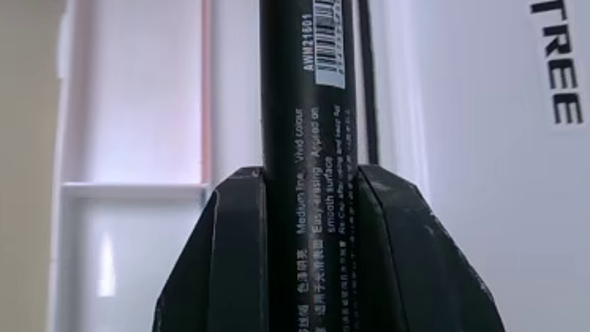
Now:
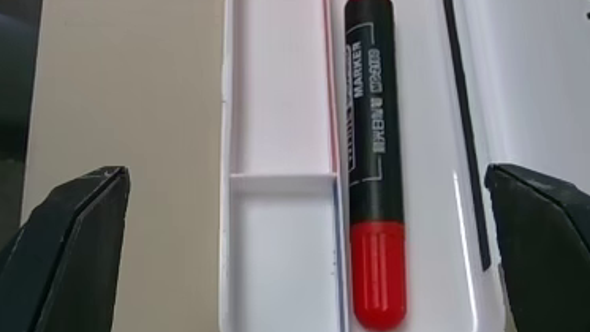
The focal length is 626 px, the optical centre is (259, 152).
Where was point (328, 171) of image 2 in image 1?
[197, 180]
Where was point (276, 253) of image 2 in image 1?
[124, 284]
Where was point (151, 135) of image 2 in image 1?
out of view
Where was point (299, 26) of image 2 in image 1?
out of view
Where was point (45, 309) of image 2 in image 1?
on the gripper
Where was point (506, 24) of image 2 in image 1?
out of view
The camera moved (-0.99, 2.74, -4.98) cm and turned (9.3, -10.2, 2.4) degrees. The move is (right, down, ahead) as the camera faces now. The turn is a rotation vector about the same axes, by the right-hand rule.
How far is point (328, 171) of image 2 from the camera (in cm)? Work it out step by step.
Match in image 1: (197, 180)
Lens distortion: small
Without the rotation = (197, 180) rotated by (-9.3, 10.2, -2.4) degrees = (312, 284)
Shift in y = 284 - 171 = 113 px
Pixels from centre = 284 - 152 = 132 px
Depth = (focal length × move down - pixels from centre × move ahead) / shift = (626 × 2.74 - 132 × (-4.98)) / 113 = (1715.24 - (-657.36)) / 113 = 2372.6 / 113 = 21.0 cm
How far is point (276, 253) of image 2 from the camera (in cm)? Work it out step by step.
Match in image 1: (124, 284)
Lens distortion: small
Without the rotation = (124, 284) rotated by (-9.3, 10.2, -2.4) degrees = (242, 394)
Shift in y = 394 - 253 = 141 px
Pixels from centre = 394 - 152 = 242 px
Depth = (focal length × move down - pixels from centre × move ahead) / shift = (626 × 2.74 - 242 × (-4.98)) / 141 = (1715.24 - (-1205.16)) / 141 = 2920.4 / 141 = 20.7 cm
